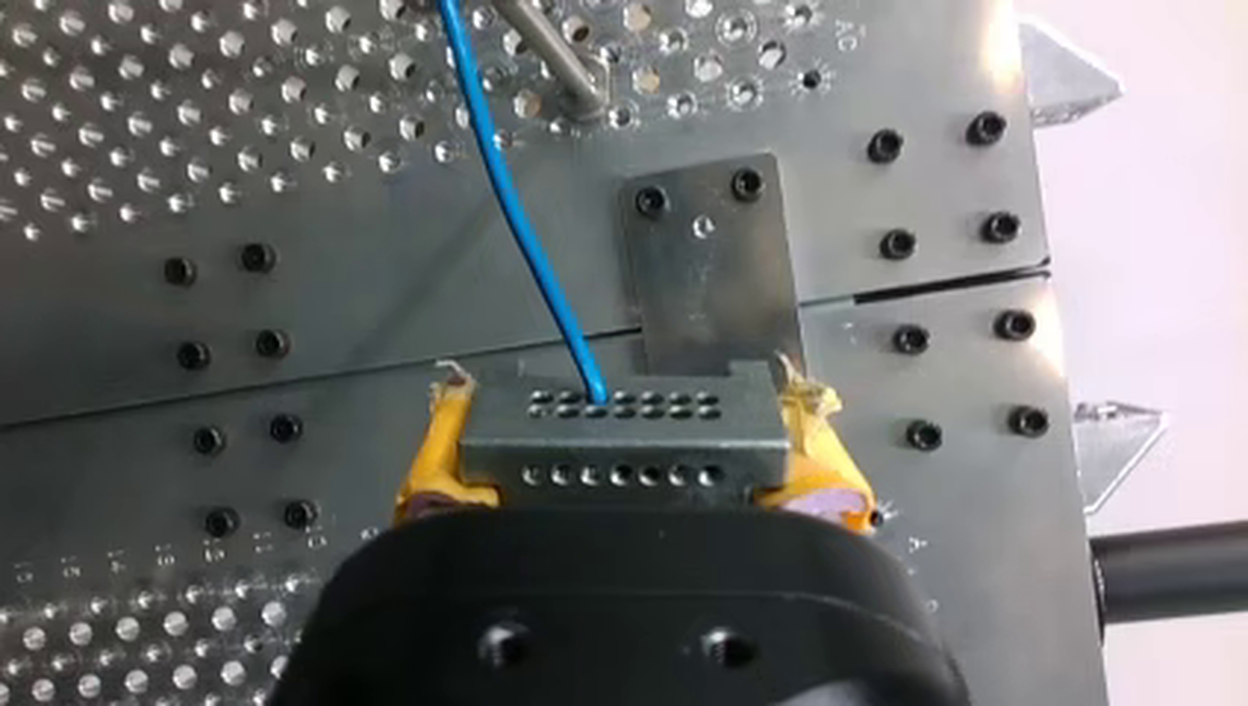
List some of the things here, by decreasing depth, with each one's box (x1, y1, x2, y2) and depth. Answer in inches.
- black bolt: [203, 506, 241, 538]; 12.5 in
- black bolt: [191, 427, 227, 456]; 12.5 in
- black bolt: [177, 341, 212, 371]; 12.5 in
- black bolt: [165, 256, 197, 285]; 12.4 in
- metal plate: [0, 0, 1048, 424]; 12.4 in
- black bolt: [256, 329, 291, 359]; 12.3 in
- black bolt: [271, 415, 303, 444]; 12.3 in
- black bolt: [238, 244, 277, 274]; 12.1 in
- metal rod: [1092, 524, 1248, 624]; 11.6 in
- black bolt: [636, 185, 668, 218]; 11.2 in
- black bolt: [730, 168, 765, 203]; 10.9 in
- black bolt: [907, 421, 942, 453]; 10.9 in
- black bolt: [892, 324, 930, 356]; 10.9 in
- black bolt: [880, 229, 918, 262]; 10.8 in
- black bolt: [865, 129, 904, 165]; 10.8 in
- black bolt: [1010, 406, 1051, 438]; 10.7 in
- black bolt: [995, 309, 1036, 341]; 10.6 in
- black bolt: [980, 212, 1021, 244]; 10.6 in
- black bolt: [965, 112, 1007, 147]; 10.6 in

